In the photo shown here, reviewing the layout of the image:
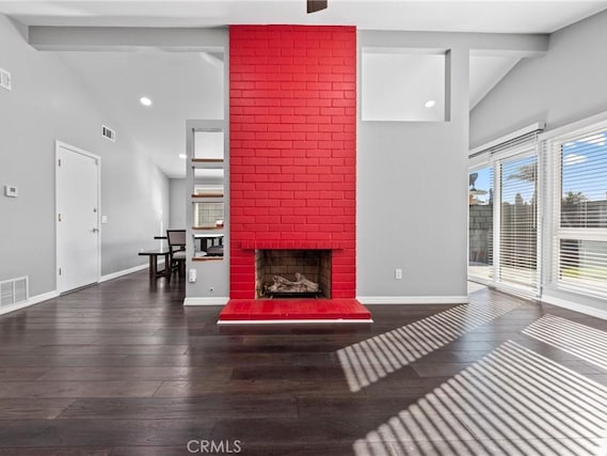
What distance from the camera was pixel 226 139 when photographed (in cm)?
362

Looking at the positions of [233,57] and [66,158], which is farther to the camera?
[66,158]

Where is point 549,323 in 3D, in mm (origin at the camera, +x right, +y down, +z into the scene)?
(2321, 897, 3109)

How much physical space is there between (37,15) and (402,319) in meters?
5.03

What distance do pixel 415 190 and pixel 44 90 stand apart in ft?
15.5

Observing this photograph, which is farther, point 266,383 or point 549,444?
point 266,383

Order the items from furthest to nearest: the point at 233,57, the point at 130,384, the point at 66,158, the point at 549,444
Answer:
the point at 66,158 > the point at 233,57 > the point at 130,384 > the point at 549,444

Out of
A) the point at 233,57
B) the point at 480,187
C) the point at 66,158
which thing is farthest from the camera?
the point at 480,187

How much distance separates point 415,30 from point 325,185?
210 centimetres

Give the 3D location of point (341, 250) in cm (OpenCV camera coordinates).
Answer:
(44, 26, 371)

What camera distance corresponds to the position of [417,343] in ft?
8.33

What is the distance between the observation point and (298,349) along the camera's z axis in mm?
2373

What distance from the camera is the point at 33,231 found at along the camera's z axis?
11.9 feet

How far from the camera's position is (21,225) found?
345 cm

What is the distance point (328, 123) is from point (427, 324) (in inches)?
93.2

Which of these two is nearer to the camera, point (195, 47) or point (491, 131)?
point (195, 47)

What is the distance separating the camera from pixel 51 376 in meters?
1.90

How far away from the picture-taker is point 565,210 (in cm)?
379

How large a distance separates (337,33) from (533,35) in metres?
2.36

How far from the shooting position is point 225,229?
3.64 meters

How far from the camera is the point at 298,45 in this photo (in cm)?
363

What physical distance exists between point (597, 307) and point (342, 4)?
13.2 ft

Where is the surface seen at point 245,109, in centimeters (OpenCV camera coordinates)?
(-67, -135, 361)
